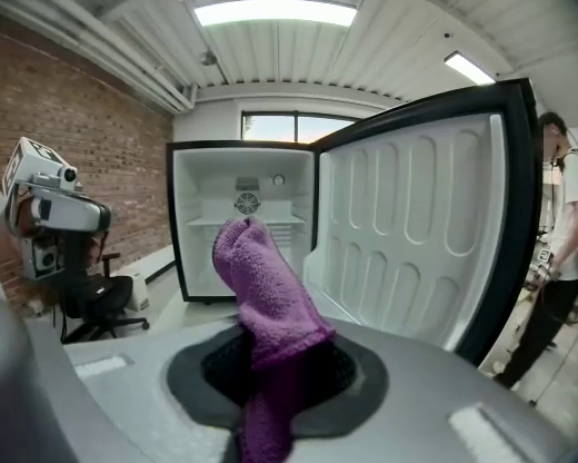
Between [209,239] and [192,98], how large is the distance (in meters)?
2.58

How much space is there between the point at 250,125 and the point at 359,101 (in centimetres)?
173.9

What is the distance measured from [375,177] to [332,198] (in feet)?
0.39

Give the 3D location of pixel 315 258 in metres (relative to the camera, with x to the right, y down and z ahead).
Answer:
(0.063, 0.066, 0.398)

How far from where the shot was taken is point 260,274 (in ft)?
0.29

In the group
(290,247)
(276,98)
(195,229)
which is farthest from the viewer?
(276,98)

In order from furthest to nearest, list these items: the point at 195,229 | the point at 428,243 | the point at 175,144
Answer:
the point at 195,229
the point at 175,144
the point at 428,243

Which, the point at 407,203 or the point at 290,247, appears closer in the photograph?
the point at 407,203

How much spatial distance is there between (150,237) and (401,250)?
2585 millimetres

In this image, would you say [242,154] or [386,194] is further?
[242,154]

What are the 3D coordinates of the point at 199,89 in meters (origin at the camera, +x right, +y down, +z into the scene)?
(-1.337, -2.167, 1.898)

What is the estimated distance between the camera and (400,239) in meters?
0.23

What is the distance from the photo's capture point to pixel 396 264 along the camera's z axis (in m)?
0.23

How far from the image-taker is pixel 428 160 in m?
0.17

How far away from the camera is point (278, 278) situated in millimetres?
89

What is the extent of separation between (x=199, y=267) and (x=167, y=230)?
7.562 feet

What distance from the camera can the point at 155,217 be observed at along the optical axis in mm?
1926

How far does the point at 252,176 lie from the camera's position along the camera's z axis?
23.04 inches

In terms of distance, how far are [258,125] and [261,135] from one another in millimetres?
178

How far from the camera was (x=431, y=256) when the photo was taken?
0.591 ft

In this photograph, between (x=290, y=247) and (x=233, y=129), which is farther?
(x=233, y=129)

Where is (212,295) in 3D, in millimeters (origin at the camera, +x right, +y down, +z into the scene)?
(-226, 192, 453)

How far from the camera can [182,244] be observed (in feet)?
1.31
